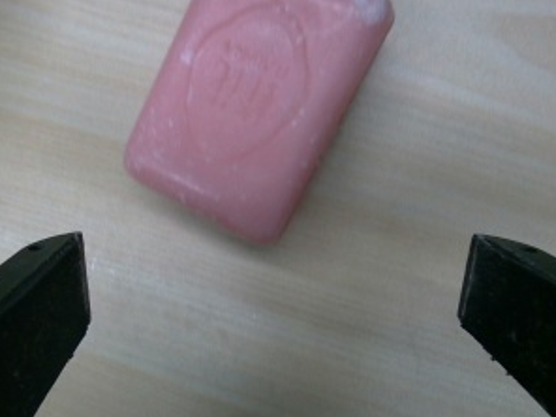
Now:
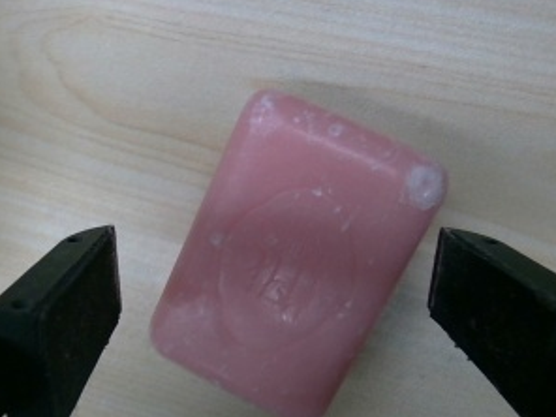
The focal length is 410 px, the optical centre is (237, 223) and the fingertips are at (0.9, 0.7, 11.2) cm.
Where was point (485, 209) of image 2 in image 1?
[429, 65]
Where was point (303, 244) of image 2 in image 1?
[263, 57]
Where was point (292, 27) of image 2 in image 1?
out of view
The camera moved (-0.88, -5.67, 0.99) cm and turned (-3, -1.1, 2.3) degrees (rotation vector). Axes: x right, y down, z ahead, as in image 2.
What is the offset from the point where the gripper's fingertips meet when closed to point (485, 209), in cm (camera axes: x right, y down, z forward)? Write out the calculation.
In image 1: (429, 65)
Lens distortion: small
With the camera's turn undone = (429, 65) rotated by (3, 1.1, -2.3) degrees = (436, 30)
Shift in y = 30 - 209 = -179 px
Pixels from centre = 30 - 223 = -193 px
Depth = (focal length · move down - pixels from centre · move ahead) / shift = (410 · (-5.67) - (-193) · 0.99) / (-179) = (-2324.7 - (-191.07)) / (-179) = -2133.63 / (-179) = 11.9 cm
Right of the camera = (x - centre x) · depth / focal length = (485 - 237) · 11.9 / 410 = 7.2 cm
Down from the camera = (y - centre y) · depth / focal length = (209 - 223) · 11.9 / 410 = -0.4 cm
From the fingertips = (right, down, depth) - fingertips = (7.2, -0.4, 11.9) - (0.9, 0.7, 11.2) = (6.3, -1.1, 0.7) cm
Is that point where the fingertips would close? no
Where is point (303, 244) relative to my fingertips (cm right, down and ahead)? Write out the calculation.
In image 1: (263, 57)
Lens distortion: small
With the camera's turn undone = (263, 57) rotated by (3, 1.1, -2.3) degrees = (264, 30)
Shift in y = 30 - 244 = -214 px
Pixels from centre = 30 - 223 = -193 px
Depth = (focal length · move down - pixels from centre · move ahead) / shift = (410 · (-5.67) - (-193) · 0.99) / (-214) = (-2324.7 - (-191.07)) / (-214) = -2133.63 / (-214) = 10.0 cm
Right of the camera = (x - centre x) · depth / focal length = (303 - 237) · 10.0 / 410 = 1.6 cm
Down from the camera = (y - centre y) · depth / focal length = (244 - 223) · 10.0 / 410 = 0.5 cm
From the fingertips = (right, down, depth) - fingertips = (1.6, 0.5, 10.0) - (0.9, 0.7, 11.2) = (0.7, -0.2, -1.2) cm
Is that point where the fingertips would close? yes
